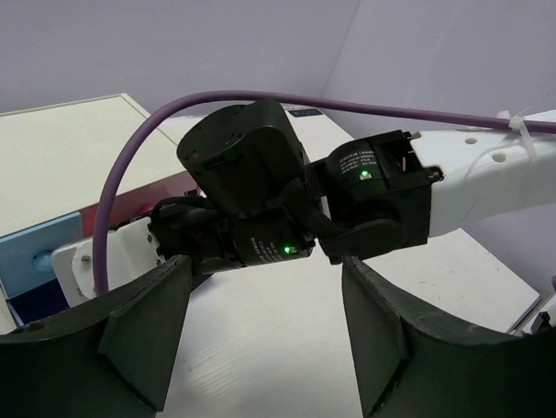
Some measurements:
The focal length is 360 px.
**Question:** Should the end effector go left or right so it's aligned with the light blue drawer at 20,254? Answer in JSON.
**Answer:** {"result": "left"}

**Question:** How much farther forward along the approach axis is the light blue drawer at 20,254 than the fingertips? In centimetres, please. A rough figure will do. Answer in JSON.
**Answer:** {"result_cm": 9}

